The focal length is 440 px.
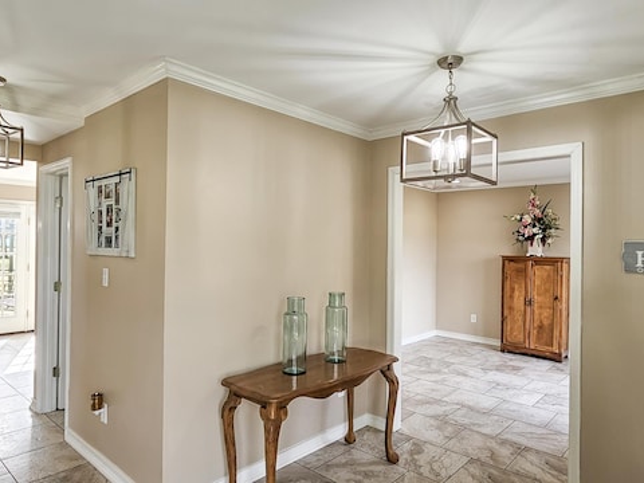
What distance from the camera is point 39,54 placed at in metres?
2.16

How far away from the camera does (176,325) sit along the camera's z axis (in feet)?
7.76

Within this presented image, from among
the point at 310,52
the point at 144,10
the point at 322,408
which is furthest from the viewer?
the point at 322,408

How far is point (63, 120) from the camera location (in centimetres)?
300

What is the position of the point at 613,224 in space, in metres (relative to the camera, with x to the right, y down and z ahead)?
(1.66, -0.10, 2.57)

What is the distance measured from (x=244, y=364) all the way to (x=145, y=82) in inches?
68.9

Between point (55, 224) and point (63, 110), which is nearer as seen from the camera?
point (63, 110)

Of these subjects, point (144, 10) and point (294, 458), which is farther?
point (294, 458)

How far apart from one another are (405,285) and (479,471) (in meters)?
3.81

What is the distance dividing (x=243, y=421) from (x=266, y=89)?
205cm

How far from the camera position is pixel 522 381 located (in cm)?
490

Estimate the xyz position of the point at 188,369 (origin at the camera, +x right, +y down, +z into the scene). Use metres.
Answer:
(-0.74, 0.71, 2.43)

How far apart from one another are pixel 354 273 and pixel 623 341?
1.79 metres

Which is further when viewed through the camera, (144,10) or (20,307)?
(20,307)

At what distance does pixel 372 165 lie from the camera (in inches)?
145

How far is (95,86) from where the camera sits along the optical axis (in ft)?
8.61

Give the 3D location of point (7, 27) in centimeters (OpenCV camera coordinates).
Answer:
(-137, -93, 189)

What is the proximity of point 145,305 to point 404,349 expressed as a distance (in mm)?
4581

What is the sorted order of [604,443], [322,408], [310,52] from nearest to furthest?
[310,52] → [604,443] → [322,408]

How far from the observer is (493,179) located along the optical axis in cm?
203

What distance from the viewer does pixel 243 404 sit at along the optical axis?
271 cm

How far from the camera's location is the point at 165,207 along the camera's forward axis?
2.32 metres

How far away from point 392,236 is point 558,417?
219 centimetres
